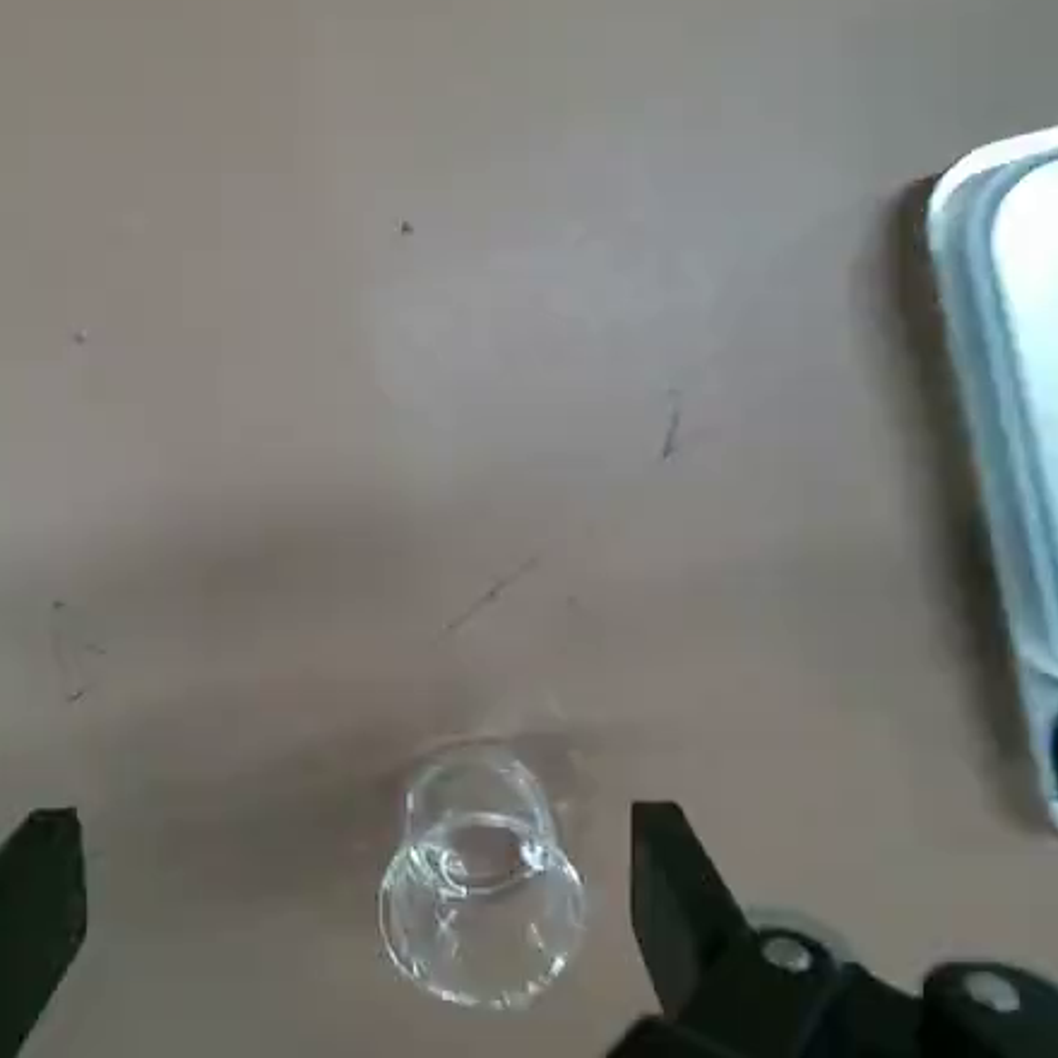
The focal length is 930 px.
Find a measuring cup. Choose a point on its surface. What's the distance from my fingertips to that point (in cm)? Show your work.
Where the fingertips would meet: at (365, 811), depth: about 15.6 cm
Measuring cup: at (479, 898), depth: about 28.6 cm
Forward = object depth - fingertip depth = 28.6 - 15.6 = 13.0 cm
Right of the fingertips: about 2.8 cm
Down from the fingertips: about 7.3 cm
Straight-line distance = sqrt(forward^2 + right^2 + down^2) = sqrt(13.0^2 + 2.8^2 + 7.3^2) = 15.2 cm
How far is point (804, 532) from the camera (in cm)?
27.7
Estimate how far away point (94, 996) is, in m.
0.293
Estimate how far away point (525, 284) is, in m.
0.274
